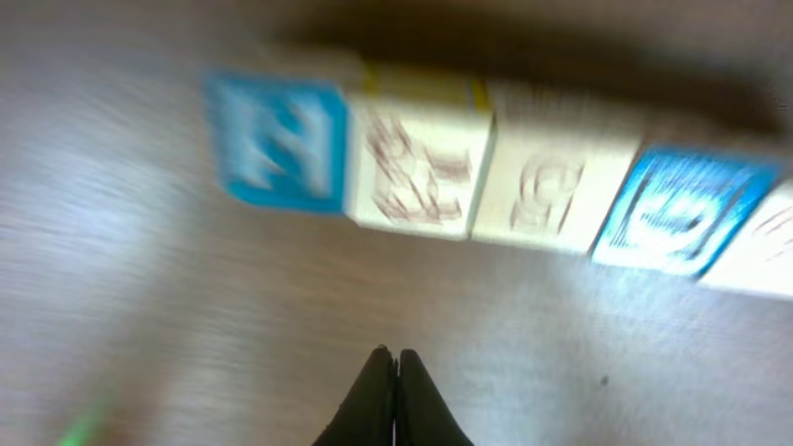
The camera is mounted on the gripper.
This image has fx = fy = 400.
the blue-faced block near [692, 193] fingertip range (inches) = 3.0
